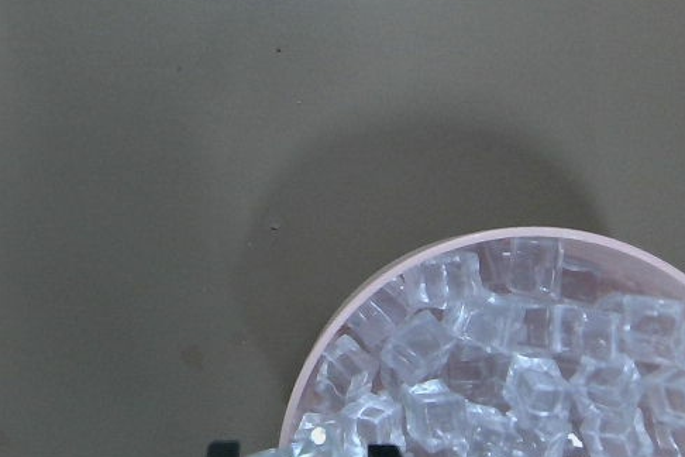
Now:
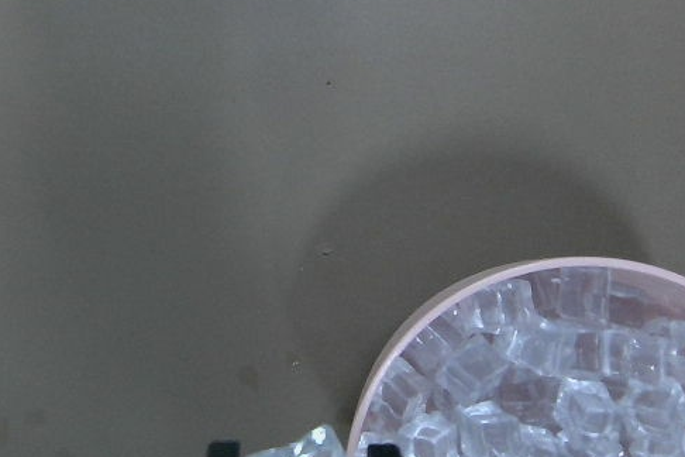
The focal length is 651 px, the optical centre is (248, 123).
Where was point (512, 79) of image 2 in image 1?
[468, 47]
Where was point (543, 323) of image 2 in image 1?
[491, 298]
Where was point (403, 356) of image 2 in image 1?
[348, 333]
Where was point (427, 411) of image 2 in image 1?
[374, 390]
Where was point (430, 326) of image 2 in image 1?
[373, 302]
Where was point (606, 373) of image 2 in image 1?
[557, 349]
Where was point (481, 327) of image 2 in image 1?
[426, 302]
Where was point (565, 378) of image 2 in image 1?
[515, 355]
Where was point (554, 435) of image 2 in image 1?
[503, 414]
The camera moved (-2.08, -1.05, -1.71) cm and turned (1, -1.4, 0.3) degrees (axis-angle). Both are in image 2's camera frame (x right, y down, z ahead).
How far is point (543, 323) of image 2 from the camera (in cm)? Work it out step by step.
In image 1: (491, 298)
Lens distortion: small
With the camera's turn undone = (491, 298) rotated by (-1, 1.4, -0.3) degrees = (511, 311)
Shift in x = 511 - 543 = -32 px
Pixels from centre = 511 - 248 = 263 px
Depth = (focal length × move right - pixels from centre × move ahead) / shift = (651 × (-2.08) - 263 × (-1.71)) / (-32) = (-1354.08 - (-449.73)) / (-32) = -904.35 / (-32) = 28.3 cm
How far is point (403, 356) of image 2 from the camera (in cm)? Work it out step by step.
In image 1: (348, 333)
Lens distortion: small
With the camera's turn undone = (348, 333) rotated by (-1, 1.4, -0.3) degrees = (366, 346)
Shift in x = 366 - 403 = -37 px
Pixels from centre = 366 - 248 = 118 px
Depth = (focal length × move right - pixels from centre × move ahead) / shift = (651 × (-2.08) - 118 × (-1.71)) / (-37) = (-1354.08 - (-201.78)) / (-37) = -1152.3 / (-37) = 31.1 cm
